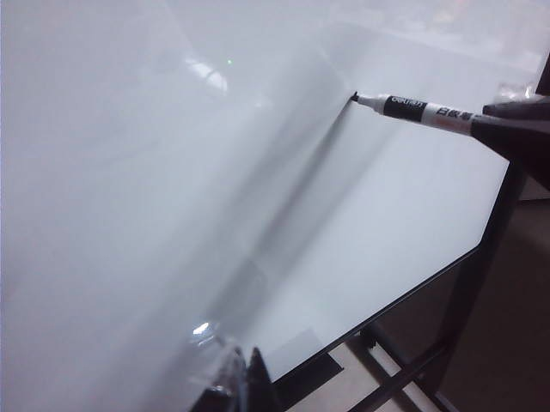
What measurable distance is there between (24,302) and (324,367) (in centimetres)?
38.0

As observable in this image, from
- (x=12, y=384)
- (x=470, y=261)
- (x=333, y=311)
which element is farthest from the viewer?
(x=470, y=261)

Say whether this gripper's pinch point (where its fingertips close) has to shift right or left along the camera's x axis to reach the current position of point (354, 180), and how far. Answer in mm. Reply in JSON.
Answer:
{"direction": "right", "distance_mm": 77}

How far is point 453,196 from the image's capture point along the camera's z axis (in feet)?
1.632

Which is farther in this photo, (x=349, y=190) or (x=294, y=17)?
(x=349, y=190)

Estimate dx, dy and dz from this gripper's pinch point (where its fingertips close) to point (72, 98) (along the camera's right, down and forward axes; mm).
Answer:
(-95, -92, 101)

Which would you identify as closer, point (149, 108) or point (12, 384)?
point (149, 108)

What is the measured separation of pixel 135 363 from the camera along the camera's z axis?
331 mm

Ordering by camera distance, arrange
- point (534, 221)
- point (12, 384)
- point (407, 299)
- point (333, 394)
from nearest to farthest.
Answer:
1. point (12, 384)
2. point (407, 299)
3. point (333, 394)
4. point (534, 221)

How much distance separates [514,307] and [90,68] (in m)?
1.473

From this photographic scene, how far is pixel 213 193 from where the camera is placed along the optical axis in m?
0.278

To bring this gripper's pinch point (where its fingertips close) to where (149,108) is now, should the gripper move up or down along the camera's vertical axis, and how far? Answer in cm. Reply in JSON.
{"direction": "up", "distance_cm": 9.3}

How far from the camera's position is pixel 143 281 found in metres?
0.285

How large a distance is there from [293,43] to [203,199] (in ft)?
0.396

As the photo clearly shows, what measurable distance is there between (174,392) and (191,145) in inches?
10.68

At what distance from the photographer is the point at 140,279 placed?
0.283m

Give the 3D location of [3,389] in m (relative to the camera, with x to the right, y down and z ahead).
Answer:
(-0.191, 0.125, 0.265)

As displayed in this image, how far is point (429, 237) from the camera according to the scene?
0.523 meters

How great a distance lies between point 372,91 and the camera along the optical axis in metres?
0.313

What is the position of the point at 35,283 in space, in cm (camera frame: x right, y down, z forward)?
(-14.9, 4.7, 23.8)

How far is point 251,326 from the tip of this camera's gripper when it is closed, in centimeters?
31.7

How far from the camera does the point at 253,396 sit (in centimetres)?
8.0

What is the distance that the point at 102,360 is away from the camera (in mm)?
305

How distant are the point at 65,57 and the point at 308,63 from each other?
0.147 metres

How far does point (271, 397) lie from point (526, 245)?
1.706 m

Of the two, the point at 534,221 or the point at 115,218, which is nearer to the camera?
the point at 115,218

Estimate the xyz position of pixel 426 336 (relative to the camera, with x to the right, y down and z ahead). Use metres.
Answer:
(0.474, 0.425, 1.288)
